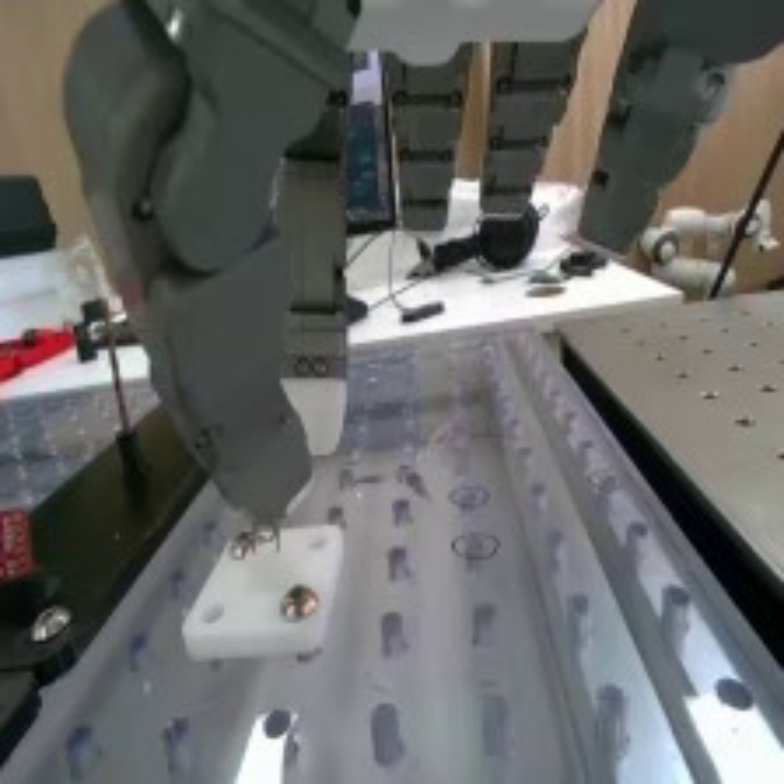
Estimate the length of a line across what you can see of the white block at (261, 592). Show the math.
Real span ≈ 4.0 cm
Edges: (199, 596), (335, 589)
Span in pixels = √((335 - 199)² + (596 - 589)²) = 136 px
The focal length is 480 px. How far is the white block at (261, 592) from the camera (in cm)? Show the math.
Distance from the camera = focal length · real span / span in pixels = 480 · 4.0 / 136 = 14.1 cm
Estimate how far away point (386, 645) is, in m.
0.12
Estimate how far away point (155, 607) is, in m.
0.15
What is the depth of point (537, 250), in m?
0.98
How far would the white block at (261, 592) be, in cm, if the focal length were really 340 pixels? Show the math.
Distance from the camera = focal length · real span / span in pixels = 340 · 4.0 / 136 = 10.0 cm
